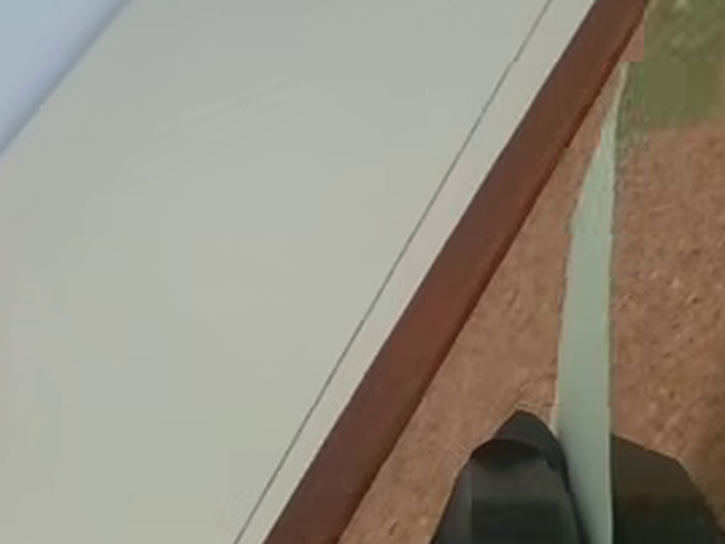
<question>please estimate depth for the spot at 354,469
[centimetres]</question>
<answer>20.8 cm or so.</answer>
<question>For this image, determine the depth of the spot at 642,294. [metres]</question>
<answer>The depth is 0.190 m.</answer>
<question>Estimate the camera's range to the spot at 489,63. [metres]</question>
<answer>I'd estimate 0.321 m.</answer>
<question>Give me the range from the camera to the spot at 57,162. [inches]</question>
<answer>Around 21.1 in.</answer>
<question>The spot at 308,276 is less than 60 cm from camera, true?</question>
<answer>Yes</answer>
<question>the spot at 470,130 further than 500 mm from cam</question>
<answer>No</answer>
